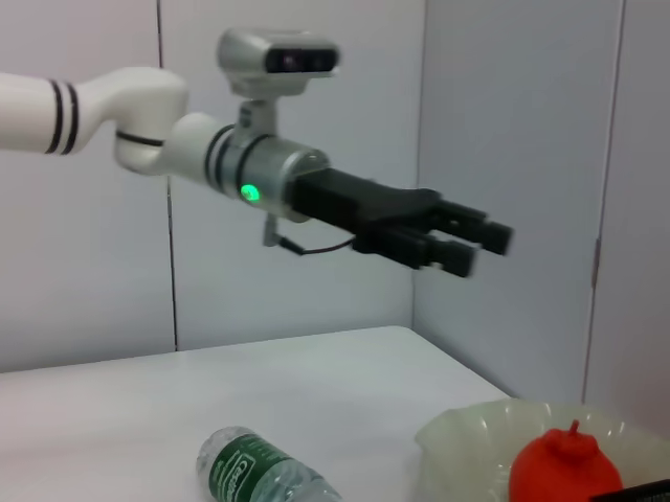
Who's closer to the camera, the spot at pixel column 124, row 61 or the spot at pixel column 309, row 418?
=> The spot at pixel column 309, row 418
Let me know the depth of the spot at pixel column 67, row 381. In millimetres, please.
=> 770 mm
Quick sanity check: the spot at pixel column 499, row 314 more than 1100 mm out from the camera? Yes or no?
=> No
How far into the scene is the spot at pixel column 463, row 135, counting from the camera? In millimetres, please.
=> 814 mm
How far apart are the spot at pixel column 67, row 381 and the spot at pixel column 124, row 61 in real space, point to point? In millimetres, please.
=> 396 mm
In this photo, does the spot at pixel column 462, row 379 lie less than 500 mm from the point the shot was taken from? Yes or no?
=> No
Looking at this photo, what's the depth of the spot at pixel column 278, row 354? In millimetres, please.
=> 857 mm
